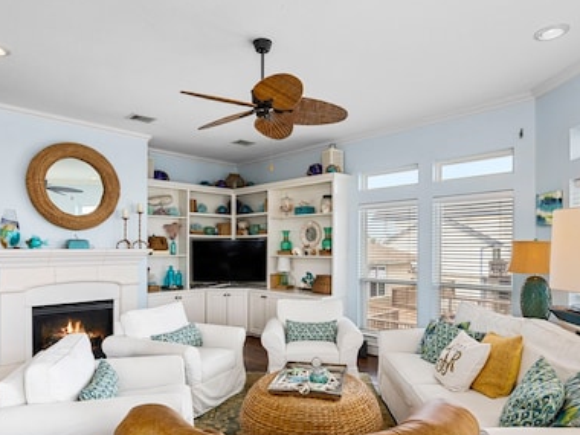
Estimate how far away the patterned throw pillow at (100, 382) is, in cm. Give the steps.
Opposite edges: (99, 360), (98, 399)
Real size ~ 22.4 cm
Apparent size = sqrt((99 - 98)**2 + (399 - 360)**2) = 39 px
Focal length ~ 420 px
Depth = focal length * real size / apparent size = 420 * 22.4 / 39 = 241.2 cm
